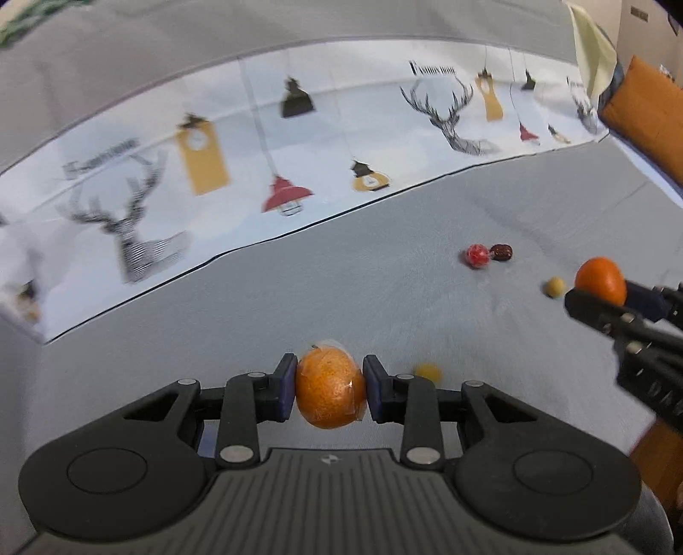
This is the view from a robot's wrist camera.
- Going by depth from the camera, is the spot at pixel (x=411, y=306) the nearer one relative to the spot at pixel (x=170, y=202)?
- Yes.
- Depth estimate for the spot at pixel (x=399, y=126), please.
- ~51.7 cm.
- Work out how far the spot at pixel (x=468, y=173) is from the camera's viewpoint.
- ~49.8 cm.
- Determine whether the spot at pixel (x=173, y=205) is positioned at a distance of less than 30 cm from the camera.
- No.
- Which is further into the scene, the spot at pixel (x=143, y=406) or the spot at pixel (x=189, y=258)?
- The spot at pixel (x=189, y=258).
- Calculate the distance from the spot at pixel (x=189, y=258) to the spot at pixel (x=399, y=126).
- ~42.1 cm.
